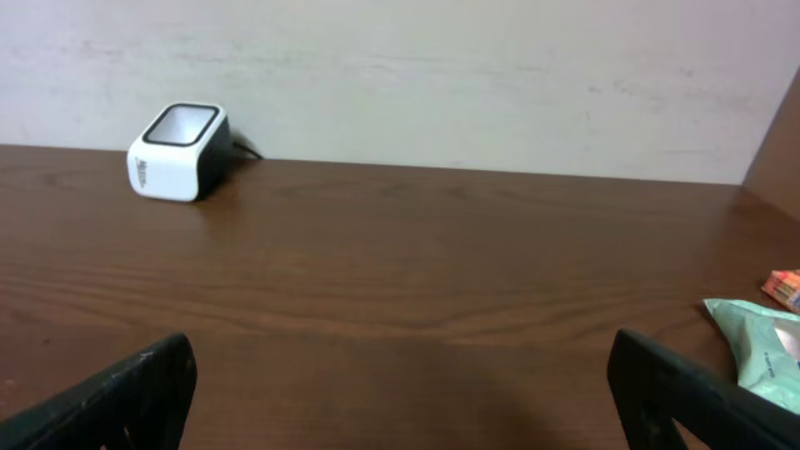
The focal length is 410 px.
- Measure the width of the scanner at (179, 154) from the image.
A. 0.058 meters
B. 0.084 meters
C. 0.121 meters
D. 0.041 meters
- C.
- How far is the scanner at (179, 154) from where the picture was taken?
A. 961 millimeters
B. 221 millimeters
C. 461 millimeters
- C.
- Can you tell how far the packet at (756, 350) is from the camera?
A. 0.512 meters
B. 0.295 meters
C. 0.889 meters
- B.
